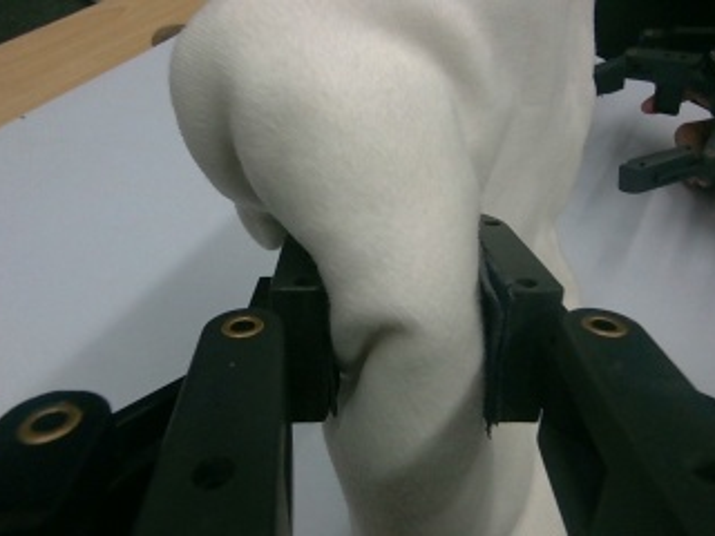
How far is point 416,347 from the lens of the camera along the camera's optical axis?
0.260 ft

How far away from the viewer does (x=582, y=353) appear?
6.8 centimetres

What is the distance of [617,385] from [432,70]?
0.183ft

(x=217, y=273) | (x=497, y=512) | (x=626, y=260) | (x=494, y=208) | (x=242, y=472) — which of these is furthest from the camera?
(x=626, y=260)

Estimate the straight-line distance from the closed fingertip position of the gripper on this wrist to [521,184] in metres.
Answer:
0.05

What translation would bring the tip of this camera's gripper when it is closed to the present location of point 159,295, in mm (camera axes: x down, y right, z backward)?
(20, -112, -153)

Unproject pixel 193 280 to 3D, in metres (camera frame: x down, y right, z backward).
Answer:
(0.007, -0.091, -0.269)

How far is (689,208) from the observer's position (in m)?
0.37

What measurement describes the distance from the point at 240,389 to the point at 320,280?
0.090ft

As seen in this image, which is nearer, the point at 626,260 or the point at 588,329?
the point at 588,329

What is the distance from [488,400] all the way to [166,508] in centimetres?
5.8

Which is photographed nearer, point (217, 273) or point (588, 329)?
point (588, 329)

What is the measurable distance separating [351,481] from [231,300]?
189 millimetres

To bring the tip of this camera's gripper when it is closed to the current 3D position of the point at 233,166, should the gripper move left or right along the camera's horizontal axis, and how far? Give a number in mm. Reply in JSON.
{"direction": "left", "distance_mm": 27}

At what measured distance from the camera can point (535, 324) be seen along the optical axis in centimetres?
7.9

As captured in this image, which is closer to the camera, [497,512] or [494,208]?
[497,512]

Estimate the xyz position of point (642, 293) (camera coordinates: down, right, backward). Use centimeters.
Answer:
(1.7, 18.7, -31.6)

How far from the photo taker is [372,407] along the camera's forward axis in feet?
0.28

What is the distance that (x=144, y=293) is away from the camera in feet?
0.85

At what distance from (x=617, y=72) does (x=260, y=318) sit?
0.37m

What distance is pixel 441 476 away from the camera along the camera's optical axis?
8.7 centimetres

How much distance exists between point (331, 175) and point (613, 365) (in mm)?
48

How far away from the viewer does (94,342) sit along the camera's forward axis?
24.2 centimetres

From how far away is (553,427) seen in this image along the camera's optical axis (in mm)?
77

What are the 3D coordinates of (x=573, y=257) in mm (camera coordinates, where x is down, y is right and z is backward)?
(-7, 143, -320)

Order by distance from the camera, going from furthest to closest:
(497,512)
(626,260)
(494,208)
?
(626,260)
(494,208)
(497,512)

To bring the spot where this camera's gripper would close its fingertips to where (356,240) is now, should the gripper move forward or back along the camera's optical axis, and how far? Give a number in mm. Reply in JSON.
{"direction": "back", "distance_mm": 30}
